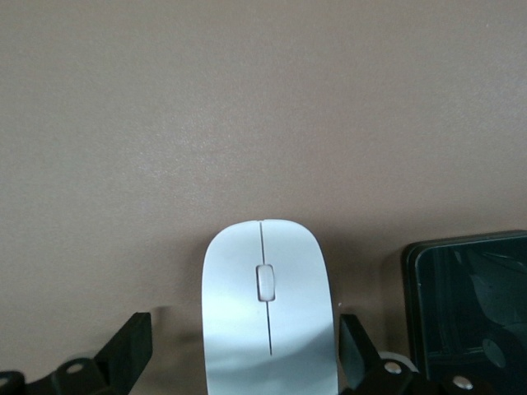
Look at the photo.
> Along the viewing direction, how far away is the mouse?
13.9 centimeters
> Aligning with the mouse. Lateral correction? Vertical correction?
1.1 centimeters to the right, then 1.6 centimeters up
